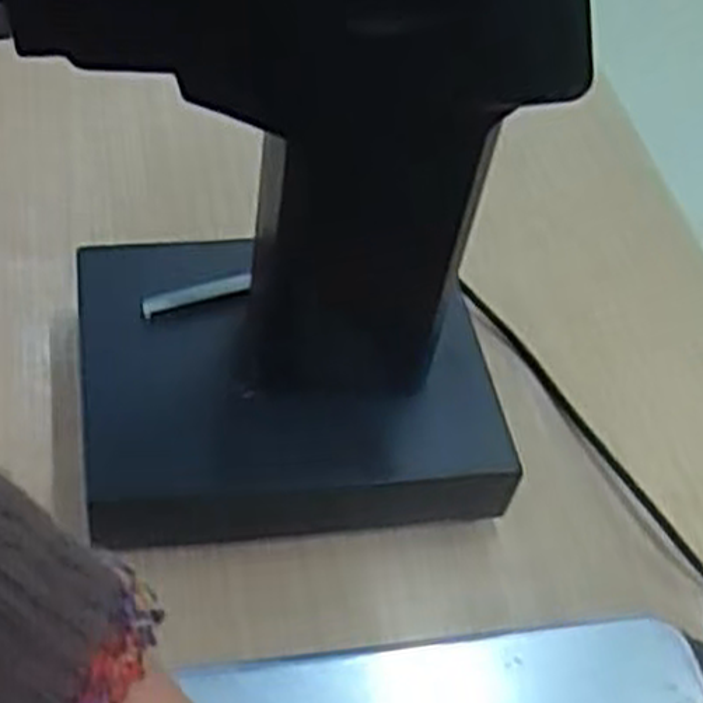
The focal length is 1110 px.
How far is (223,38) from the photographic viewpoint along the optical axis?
43.9 centimetres

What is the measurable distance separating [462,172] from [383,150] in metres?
0.049

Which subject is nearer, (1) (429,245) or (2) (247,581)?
(1) (429,245)

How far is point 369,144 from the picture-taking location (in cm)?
50.6

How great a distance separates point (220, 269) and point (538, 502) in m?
0.248

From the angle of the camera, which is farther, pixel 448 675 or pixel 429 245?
pixel 429 245

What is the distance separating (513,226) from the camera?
781 millimetres

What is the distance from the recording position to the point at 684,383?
798 mm

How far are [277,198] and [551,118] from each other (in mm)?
262

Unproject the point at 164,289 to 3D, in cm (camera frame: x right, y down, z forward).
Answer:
(-12.0, -4.0, 70.4)

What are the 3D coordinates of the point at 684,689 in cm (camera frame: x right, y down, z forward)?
(15.0, 15.3, 52.7)

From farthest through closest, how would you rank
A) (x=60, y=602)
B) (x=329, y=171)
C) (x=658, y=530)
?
(x=658, y=530), (x=329, y=171), (x=60, y=602)

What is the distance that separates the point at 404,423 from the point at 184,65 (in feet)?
0.905

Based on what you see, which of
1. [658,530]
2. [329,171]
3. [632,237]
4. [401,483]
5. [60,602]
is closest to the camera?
[60,602]

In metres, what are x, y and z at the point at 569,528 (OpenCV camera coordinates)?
(0.132, 0.108, 0.697)

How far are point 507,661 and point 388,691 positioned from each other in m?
0.058

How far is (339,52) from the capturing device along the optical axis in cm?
44.9

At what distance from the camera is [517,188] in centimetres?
77.0

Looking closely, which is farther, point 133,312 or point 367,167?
point 133,312

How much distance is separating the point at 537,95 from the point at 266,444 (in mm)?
270

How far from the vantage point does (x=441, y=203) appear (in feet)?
1.836

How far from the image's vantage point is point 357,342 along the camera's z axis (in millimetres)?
637

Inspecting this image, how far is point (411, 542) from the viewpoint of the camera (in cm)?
69.6
